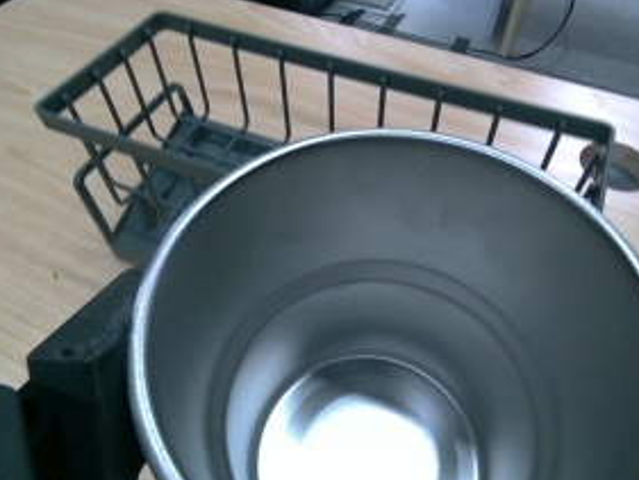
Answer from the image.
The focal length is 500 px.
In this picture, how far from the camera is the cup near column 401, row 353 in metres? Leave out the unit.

0.12

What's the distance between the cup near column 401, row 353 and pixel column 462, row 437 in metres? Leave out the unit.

0.02

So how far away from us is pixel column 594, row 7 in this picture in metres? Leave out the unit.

1.73

